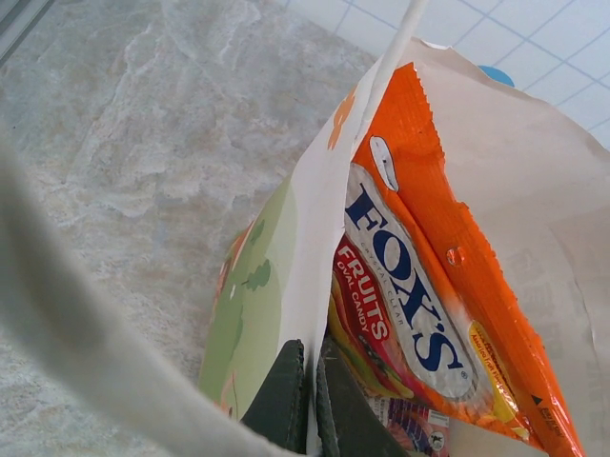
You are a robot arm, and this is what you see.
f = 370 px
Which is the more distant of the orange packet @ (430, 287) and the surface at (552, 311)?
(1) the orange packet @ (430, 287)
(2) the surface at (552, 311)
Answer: 2
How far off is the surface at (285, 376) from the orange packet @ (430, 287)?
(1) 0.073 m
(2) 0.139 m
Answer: 1
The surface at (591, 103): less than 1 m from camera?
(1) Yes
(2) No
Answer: 1
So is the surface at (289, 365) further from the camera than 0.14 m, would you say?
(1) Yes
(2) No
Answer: 2
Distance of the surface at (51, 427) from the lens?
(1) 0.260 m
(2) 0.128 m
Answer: 1
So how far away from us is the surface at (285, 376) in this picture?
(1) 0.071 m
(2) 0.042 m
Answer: 1
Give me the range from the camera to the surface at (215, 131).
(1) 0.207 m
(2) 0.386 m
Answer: 2
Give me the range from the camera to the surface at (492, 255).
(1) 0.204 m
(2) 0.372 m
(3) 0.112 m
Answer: 3
